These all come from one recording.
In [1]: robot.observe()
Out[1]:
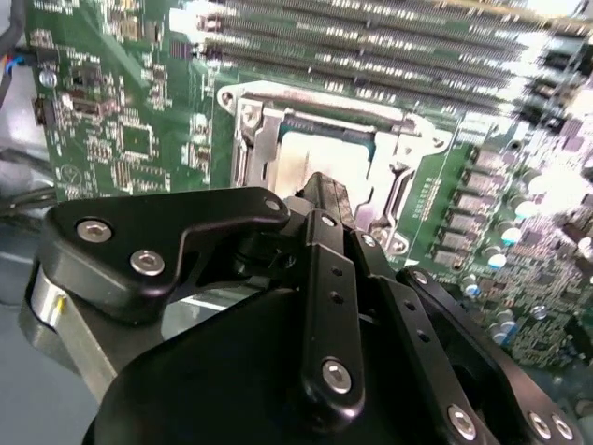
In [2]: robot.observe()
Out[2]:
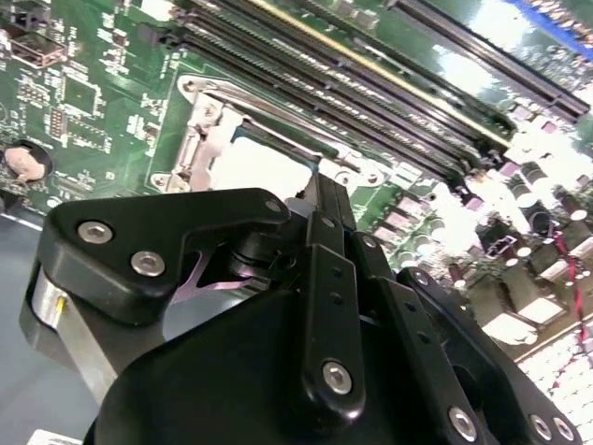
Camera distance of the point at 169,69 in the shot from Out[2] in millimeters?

159

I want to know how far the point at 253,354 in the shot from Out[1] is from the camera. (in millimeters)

70

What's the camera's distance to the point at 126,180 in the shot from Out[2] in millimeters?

198

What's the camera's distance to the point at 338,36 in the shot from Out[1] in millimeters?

145

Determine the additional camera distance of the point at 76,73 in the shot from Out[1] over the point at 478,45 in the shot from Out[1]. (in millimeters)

28

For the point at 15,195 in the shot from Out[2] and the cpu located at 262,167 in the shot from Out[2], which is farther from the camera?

point at 15,195 in the shot from Out[2]

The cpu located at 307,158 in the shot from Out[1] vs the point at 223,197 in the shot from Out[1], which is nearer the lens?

point at 223,197 in the shot from Out[1]

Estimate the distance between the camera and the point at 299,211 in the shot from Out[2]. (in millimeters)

127

